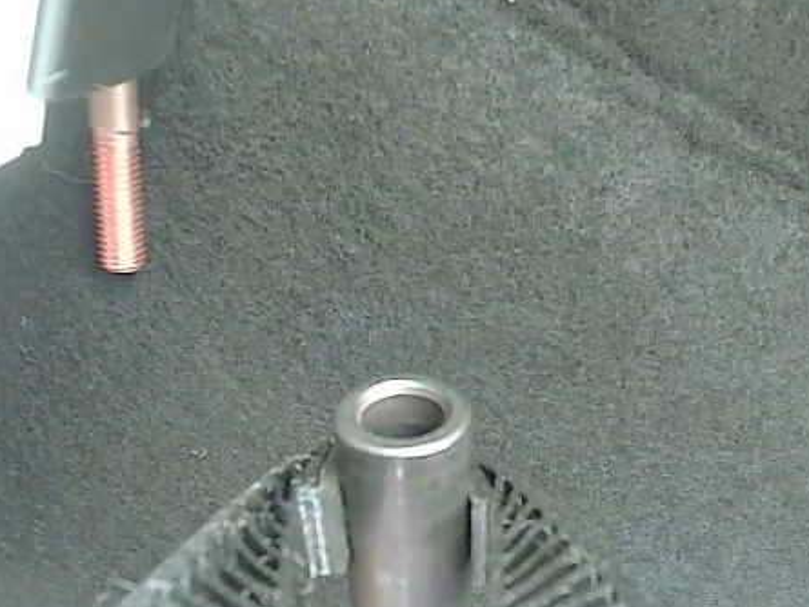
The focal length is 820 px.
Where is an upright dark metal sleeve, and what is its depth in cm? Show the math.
Pixel: (404, 509)
Opposite edges: (347, 512), (470, 506)
Size in the image = sqrt((470 - 347)^2 + (512 - 506)^2) = 123 px
Actual size ≈ 1.8 cm
Depth = focal length * actual size / size in the image = 820 * 1.8 / 123 = 12.0 cm
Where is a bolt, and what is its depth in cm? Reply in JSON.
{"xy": [115, 179], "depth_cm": 17.8}
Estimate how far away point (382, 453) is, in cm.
11.1
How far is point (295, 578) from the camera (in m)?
0.103
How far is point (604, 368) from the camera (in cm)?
19.9
